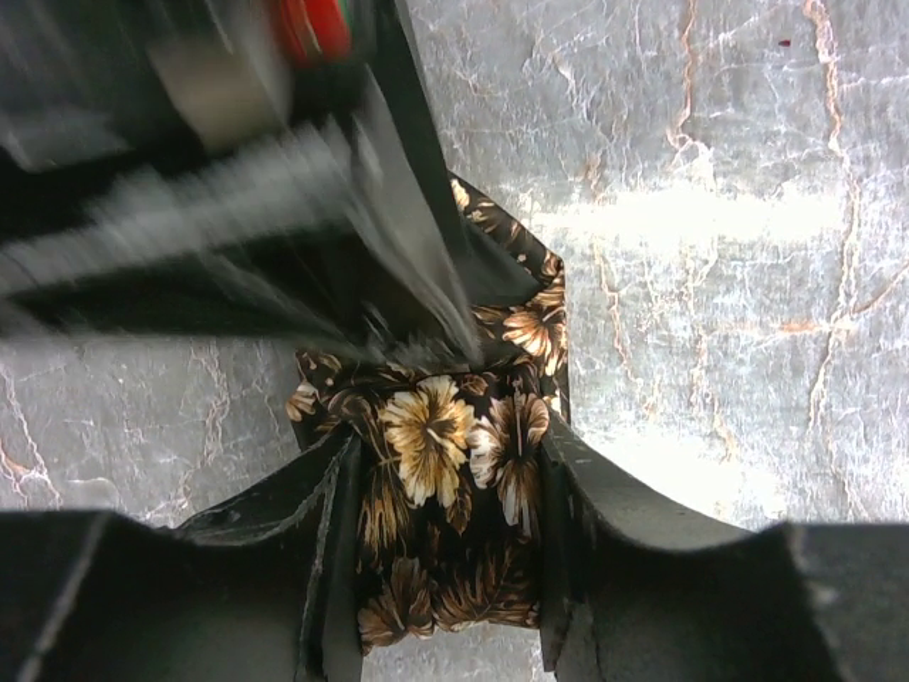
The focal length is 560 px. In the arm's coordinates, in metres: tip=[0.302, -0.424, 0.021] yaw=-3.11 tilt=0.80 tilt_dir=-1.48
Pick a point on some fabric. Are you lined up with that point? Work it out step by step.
Fabric: at (449, 554)
Going straight down, the gripper lands at: (456, 413)
Error right in the picture ≈ 0.001 m
Error up in the picture ≈ -0.022 m
Picture right, in the arm's axes = (cos(yaw), sin(yaw)) = (cos(-3.11), sin(-3.11)) = (-1.000, -0.032)
Picture up, in the arm's axes = (-sin(yaw), cos(yaw)) = (0.032, -1.000)
Move = error right × picture right + error up × picture up = 0.001 × (-1.000, -0.032) + (-0.022) × (0.032, -1.000) = (-0.002, 0.022) m
New position = tip + move = (0.302, -0.424) + (-0.002, 0.022) = (0.300, -0.402) m
Length of the move = √((-0.002)² + 0.022²) = 0.022 m
Lined up (within 0.02 m)? 0.022 ≥ 0.02, so no
